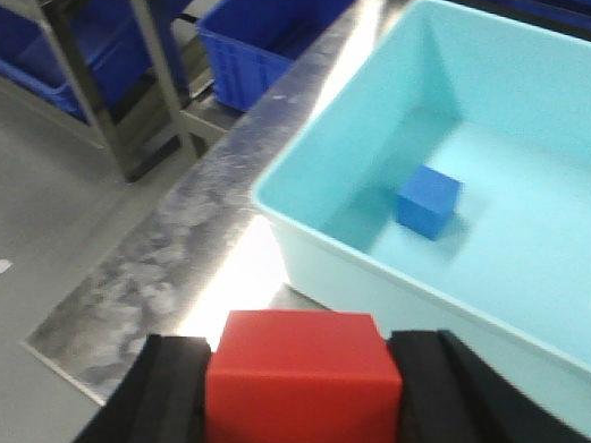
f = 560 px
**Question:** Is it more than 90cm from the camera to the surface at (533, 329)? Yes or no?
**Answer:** no

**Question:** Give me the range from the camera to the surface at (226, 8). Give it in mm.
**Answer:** 1079mm

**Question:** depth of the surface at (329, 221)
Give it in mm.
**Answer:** 428mm

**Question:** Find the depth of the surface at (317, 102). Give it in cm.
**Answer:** 51.9cm

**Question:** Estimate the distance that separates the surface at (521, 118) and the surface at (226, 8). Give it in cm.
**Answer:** 77.5cm

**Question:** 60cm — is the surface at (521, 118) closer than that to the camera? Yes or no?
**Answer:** yes

